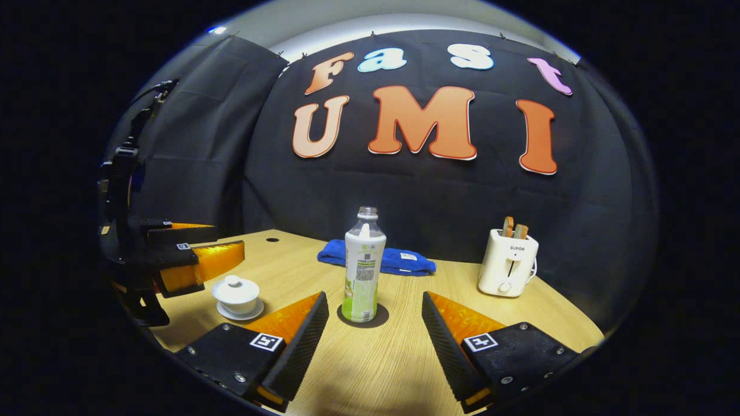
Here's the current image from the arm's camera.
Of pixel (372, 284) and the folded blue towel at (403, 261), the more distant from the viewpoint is the folded blue towel at (403, 261).
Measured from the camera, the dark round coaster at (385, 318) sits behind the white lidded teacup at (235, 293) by 9.1 centimeters.
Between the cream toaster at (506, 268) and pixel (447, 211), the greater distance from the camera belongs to pixel (447, 211).
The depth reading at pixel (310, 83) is 76.2 centimeters.
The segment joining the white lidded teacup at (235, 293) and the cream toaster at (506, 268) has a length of 53.2 centimeters.
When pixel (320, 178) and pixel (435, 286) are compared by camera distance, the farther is pixel (320, 178).
